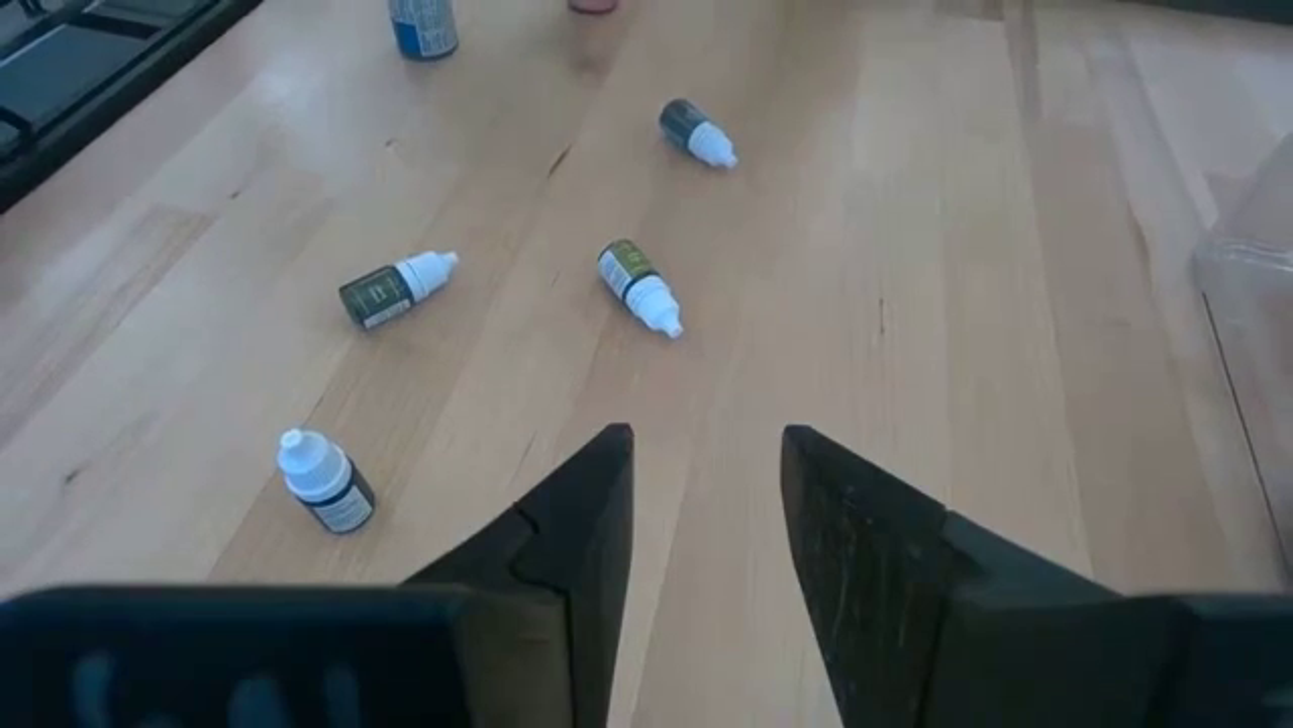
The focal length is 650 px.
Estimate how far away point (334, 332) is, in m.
0.26
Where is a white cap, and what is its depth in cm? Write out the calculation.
Pixel: (425, 269)
Endpoints: (407, 283), (455, 257)
Size in the image = √((455 - 407)² + (283 - 257)²) = 55 px
Actual size ≈ 2.2 cm
Distance = focal length · actual size / size in the image = 650 · 2.2 / 55 = 26.0 cm
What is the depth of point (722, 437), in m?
0.24
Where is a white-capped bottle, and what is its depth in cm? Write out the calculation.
Pixel: (326, 482)
Endpoints: (300, 501), (346, 456)
Size in the image = √((346 - 300)² + (501 - 456)²) = 64 px
Actual size ≈ 1.8 cm
Distance = focal length · actual size / size in the image = 650 · 1.8 / 64 = 18.3 cm
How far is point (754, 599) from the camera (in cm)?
20.7
